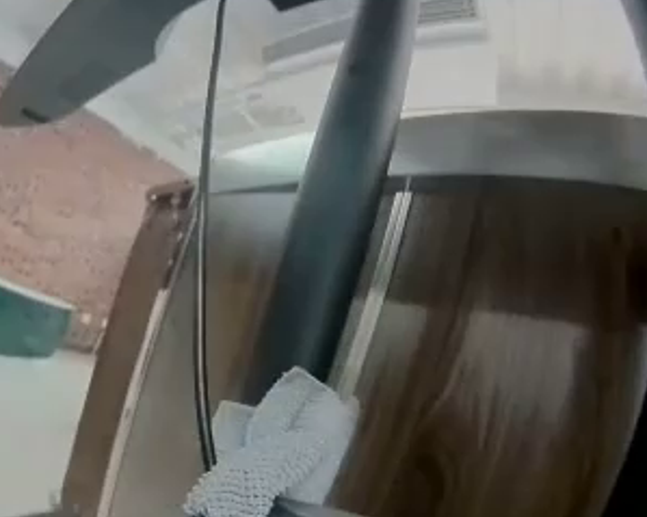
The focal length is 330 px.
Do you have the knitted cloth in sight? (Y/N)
Y.
